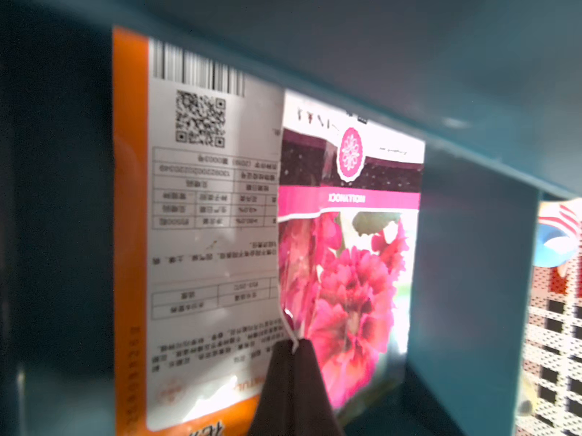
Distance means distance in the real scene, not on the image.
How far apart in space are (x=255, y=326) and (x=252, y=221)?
45 mm

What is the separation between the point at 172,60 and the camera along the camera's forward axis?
0.08m

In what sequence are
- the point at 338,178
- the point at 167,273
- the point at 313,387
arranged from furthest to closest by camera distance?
the point at 338,178 > the point at 167,273 > the point at 313,387

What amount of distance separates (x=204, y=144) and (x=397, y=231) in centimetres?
11.5

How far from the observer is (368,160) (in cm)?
12.3

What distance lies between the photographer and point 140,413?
9.4cm

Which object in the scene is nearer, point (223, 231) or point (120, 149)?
point (120, 149)

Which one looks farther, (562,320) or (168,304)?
(562,320)

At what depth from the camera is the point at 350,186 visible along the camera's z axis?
0.399ft

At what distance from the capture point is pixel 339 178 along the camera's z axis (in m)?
0.12

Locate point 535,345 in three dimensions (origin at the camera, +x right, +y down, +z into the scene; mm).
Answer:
(441, 215, 447)

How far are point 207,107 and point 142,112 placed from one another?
20mm

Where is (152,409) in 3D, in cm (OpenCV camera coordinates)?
(-5.4, 7.0, 9.5)

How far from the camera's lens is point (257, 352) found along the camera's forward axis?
0.11 metres

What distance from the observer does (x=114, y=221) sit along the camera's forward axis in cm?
8.3

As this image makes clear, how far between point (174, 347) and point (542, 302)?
62.3 centimetres

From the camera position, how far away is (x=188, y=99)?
81 millimetres

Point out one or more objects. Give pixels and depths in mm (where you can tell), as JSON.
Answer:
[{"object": "orange-edged bag", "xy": [203, 226], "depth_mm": 94}, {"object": "pink bag", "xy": [347, 282]}]
